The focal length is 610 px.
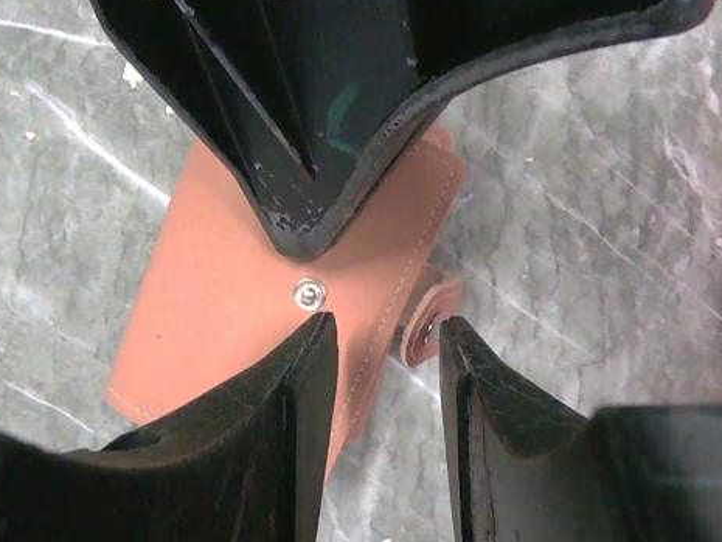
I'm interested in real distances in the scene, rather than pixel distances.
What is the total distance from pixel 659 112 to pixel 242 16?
141 millimetres

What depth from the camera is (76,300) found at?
19.9 centimetres

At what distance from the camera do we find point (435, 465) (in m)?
0.202

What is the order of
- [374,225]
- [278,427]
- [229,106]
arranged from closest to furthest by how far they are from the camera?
[278,427] < [229,106] < [374,225]

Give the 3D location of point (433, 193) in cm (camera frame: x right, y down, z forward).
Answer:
(2.0, -2.1, 16.7)

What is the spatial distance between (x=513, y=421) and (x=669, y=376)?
14.4 centimetres

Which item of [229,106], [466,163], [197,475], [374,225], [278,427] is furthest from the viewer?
[466,163]

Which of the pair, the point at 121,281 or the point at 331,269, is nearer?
the point at 331,269

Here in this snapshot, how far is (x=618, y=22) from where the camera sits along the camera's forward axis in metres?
0.064

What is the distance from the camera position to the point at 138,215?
196mm

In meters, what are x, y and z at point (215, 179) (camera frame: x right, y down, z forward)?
(-0.040, -0.025, 0.171)

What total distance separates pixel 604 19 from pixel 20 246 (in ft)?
0.620

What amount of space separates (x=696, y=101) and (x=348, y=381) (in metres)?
0.141

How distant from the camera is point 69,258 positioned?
198mm

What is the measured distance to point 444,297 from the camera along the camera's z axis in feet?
0.556

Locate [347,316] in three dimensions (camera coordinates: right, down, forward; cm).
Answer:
(-0.4, 1.2, 17.0)

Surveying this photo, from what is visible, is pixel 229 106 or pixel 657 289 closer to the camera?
pixel 229 106

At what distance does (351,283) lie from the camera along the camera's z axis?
16.9cm

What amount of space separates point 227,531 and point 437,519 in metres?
0.147

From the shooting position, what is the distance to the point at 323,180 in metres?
0.130

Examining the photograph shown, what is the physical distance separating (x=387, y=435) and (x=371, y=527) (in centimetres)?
3.2

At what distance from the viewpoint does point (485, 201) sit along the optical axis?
7.55 inches

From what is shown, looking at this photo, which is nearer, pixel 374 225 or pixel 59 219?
pixel 374 225
